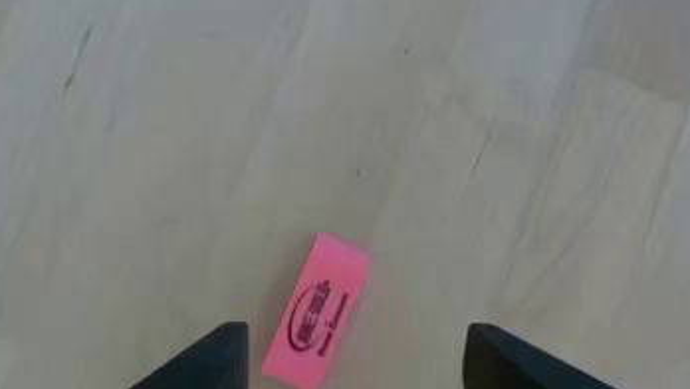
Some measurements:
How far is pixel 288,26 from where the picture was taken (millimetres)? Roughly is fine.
roughly 225 millimeters
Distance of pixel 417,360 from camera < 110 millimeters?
no
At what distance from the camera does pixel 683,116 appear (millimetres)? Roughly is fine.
roughly 242 millimeters
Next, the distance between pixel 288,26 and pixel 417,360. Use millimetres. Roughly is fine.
roughly 122 millimeters
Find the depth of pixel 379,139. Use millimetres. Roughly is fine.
roughly 224 millimeters
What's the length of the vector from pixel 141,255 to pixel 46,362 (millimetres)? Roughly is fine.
roughly 46 millimeters
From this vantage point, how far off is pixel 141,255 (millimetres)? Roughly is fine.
roughly 205 millimeters
